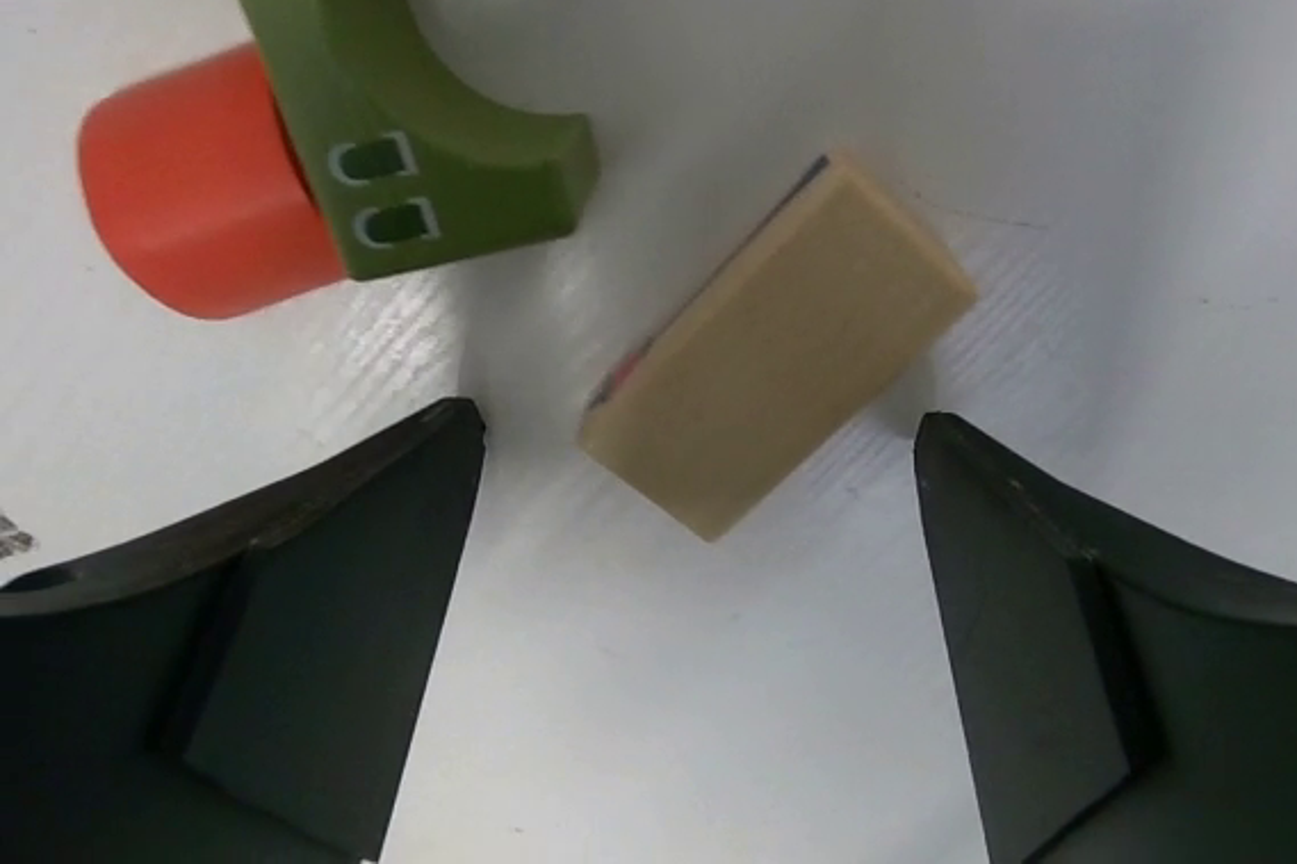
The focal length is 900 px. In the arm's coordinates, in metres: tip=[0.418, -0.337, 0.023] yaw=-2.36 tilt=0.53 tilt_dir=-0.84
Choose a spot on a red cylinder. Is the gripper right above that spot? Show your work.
Red cylinder: at (194, 181)
Spot straight below the gripper: (692, 425)
Error right in the picture ≈ -0.066 m
Error up in the picture ≈ 0.044 m
Picture right, in the arm's axes = (cos(yaw), sin(yaw)) = (cos(-2.36), sin(-2.36)) = (-0.710, -0.704)
Picture up, in the arm's axes = (-sin(yaw), cos(yaw)) = (0.704, -0.710)
Move = error right × picture right + error up × picture up = -0.066 × (-0.710, -0.704) + 0.044 × (0.704, -0.710) = (0.078, 0.015) m
Target = tip + move = (0.418, -0.337) + (0.078, 0.015) = (0.496, -0.322) m
Distance to move = √(0.078² + 0.015²) = 0.079 m
Lined up (within 0.02 m)? 0.079 ≥ 0.02, so no
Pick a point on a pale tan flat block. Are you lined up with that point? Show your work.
Pale tan flat block: at (776, 340)
Spot straight below the gripper: (692, 425)
Error right in the picture ≈ 0.013 m
Error up in the picture ≈ 0.020 m
Picture right, in the arm's axes = (cos(yaw), sin(yaw)) = (cos(-2.36), sin(-2.36)) = (-0.710, -0.704)
Picture up, in the arm's axes = (-sin(yaw), cos(yaw)) = (0.704, -0.710)
Move = error right × picture right + error up × picture up = 0.013 × (-0.710, -0.704) + 0.020 × (0.704, -0.710) = (0.005, -0.023) m
Target = tip + move = (0.418, -0.337) + (0.005, -0.023) = (0.423, -0.360) m
Distance to move = √(0.005² + (-0.023)²) = 0.024 m
Lined up (within 0.02 m)? 0.024 ≥ 0.02, so no
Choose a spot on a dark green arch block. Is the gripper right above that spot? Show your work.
Dark green arch block: at (377, 21)
Spot straight below the gripper: (692, 425)
Error right in the picture ≈ -0.038 m
Error up in the picture ≈ 0.065 m
Picture right, in the arm's axes = (cos(yaw), sin(yaw)) = (cos(-2.36), sin(-2.36)) = (-0.710, -0.704)
Picture up, in the arm's axes = (-sin(yaw), cos(yaw)) = (0.704, -0.710)
Move = error right × picture right + error up × picture up = -0.038 × (-0.710, -0.704) + 0.065 × (0.704, -0.710) = (0.073, -0.019) m
Target = tip + move = (0.418, -0.337) + (0.073, -0.019) = (0.491, -0.356) m
Distance to move = √(0.073² + (-0.019)²) = 0.075 m
Lined up (within 0.02 m)? 0.075 ≥ 0.02, so no
